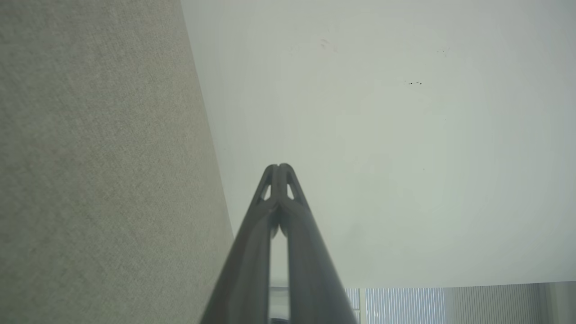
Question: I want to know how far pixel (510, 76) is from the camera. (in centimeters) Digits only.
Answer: 56.9

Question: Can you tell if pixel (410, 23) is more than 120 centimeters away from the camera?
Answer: nope

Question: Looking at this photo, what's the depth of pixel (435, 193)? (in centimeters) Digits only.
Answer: 82.3

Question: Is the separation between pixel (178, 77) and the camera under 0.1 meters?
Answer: nope

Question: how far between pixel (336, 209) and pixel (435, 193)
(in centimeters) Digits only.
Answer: 37.7

